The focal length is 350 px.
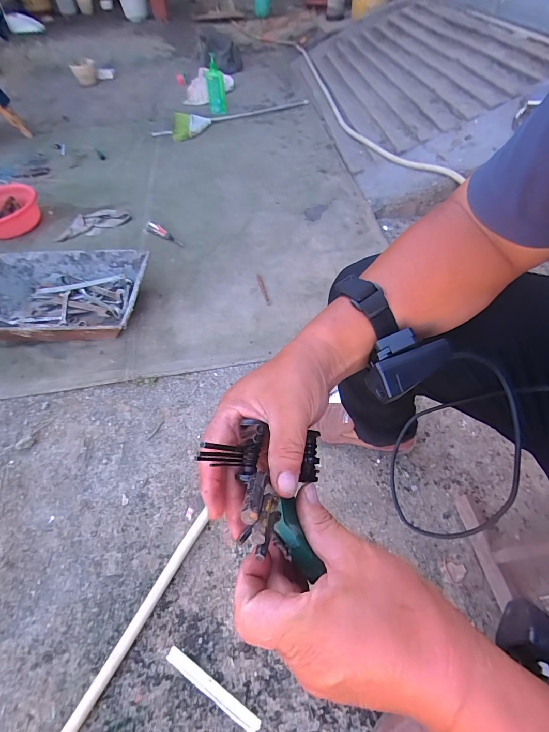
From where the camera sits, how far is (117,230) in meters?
1.174

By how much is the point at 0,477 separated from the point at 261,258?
0.888m

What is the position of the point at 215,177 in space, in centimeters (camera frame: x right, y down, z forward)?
(-24.0, -76.5, 140.8)

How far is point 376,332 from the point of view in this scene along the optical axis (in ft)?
0.957

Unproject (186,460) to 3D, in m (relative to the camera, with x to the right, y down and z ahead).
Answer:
(-0.192, 0.207, 0.761)

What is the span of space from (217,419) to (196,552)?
1.717ft

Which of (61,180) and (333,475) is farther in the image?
(61,180)

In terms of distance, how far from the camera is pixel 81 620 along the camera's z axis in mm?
599

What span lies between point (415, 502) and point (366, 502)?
0.327 ft

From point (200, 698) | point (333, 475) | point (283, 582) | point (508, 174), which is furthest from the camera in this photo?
point (333, 475)

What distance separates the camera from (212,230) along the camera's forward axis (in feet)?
3.957

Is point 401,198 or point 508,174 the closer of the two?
point 508,174

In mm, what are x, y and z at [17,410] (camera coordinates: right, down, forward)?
(-613, 107, 827)

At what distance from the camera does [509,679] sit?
0.175 m

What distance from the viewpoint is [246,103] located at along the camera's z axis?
1.821m

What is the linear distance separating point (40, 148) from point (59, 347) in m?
1.275

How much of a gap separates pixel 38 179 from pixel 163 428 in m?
1.199

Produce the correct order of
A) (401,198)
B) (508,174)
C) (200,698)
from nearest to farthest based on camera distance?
(508,174)
(200,698)
(401,198)

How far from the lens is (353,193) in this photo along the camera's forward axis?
1331mm

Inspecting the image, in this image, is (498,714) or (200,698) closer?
(498,714)

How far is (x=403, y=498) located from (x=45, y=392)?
865mm

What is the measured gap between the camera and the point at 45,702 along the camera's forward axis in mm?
536

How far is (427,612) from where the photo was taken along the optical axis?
18.8cm
